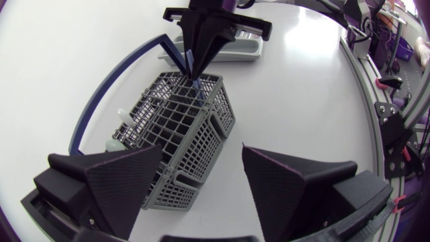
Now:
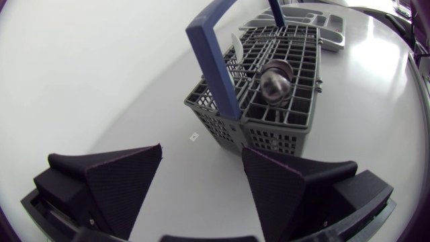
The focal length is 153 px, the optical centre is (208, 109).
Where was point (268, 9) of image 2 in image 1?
hidden
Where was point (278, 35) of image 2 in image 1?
[178, 79]
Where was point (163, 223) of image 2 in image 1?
out of view
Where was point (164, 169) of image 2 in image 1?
hidden
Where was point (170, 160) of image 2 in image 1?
hidden
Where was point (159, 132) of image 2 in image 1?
hidden
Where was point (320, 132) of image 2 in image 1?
[237, 153]
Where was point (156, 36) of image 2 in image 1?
[86, 81]
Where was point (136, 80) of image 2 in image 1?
hidden
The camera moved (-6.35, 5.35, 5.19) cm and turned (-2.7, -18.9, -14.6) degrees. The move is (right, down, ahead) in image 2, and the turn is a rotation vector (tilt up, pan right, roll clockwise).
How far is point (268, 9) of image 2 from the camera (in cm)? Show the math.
Same point in image 1: hidden, so can't triangulate
Estimated depth ≈ 53.4 cm
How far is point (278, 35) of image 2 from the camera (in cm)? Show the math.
Same point in image 1: (178, 79)
Lens distortion: too large to triangulate
Estimated depth ≈ 20.7 cm
